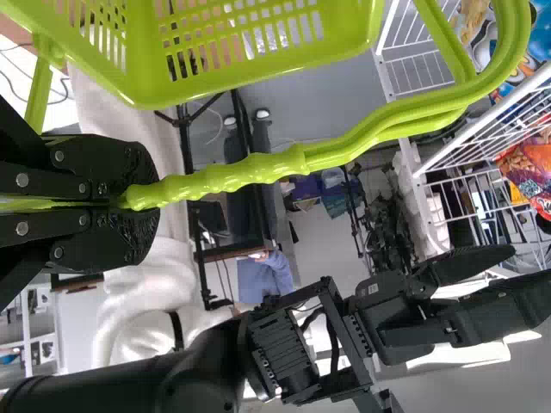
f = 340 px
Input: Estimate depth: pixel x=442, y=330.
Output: 24.1 cm
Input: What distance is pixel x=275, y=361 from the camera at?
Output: 27.5 cm
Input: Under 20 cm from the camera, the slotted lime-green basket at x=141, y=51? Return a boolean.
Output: false
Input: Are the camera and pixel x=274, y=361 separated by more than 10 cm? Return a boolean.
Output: true
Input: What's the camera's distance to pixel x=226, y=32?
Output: 34.7 cm
